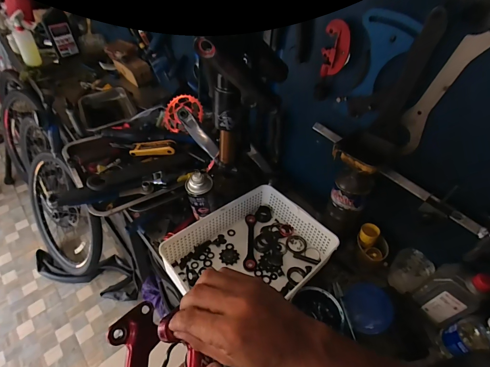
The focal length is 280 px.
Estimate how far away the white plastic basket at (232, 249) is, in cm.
63.7
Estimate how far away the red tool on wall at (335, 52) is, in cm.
52.6
